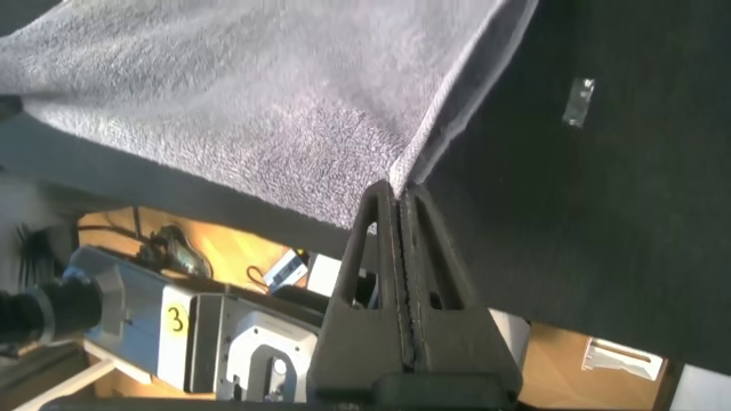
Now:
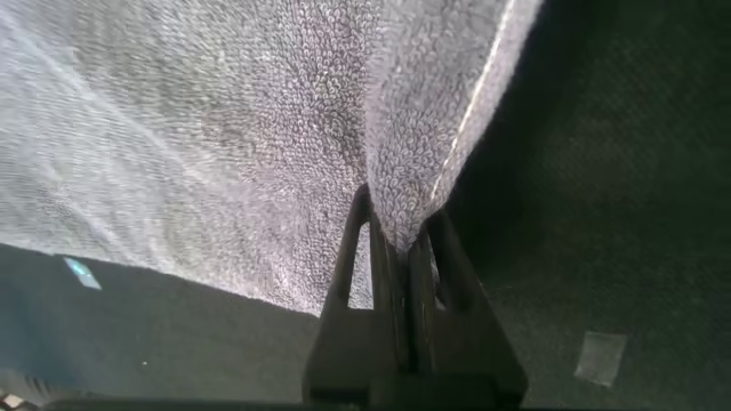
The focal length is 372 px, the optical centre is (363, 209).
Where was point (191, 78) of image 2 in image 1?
out of view
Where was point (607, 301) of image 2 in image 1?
[586, 58]
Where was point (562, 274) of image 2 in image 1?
[564, 39]
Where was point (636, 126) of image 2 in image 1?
out of view
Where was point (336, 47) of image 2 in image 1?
out of view
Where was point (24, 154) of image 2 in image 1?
out of view
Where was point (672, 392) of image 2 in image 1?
[615, 129]
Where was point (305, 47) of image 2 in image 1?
out of view
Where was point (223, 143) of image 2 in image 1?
out of view
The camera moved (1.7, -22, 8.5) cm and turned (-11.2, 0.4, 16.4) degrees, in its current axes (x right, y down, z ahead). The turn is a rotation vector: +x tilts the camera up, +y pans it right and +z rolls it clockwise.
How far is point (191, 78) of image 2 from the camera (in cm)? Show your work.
In image 1: out of view, so can't triangulate
Estimated depth ≈ 13.3 cm
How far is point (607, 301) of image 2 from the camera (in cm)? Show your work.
In image 1: (586, 58)
Lens distortion: small
Without the rotation = (586, 58) rotated by (11.2, -0.4, -16.4) degrees = (541, -101)
Disparity in y = -101 - 301 = -402 px
Pixels from centre = -101 - 209 = -310 px
Depth = (focal length * move down - pixels from centre * move ahead) / disparity = (372 * (-22) - (-310) * 8.5) / (-402) = (-8184 - (-2635)) / (-402) = -5549 / (-402) = 13.8 cm
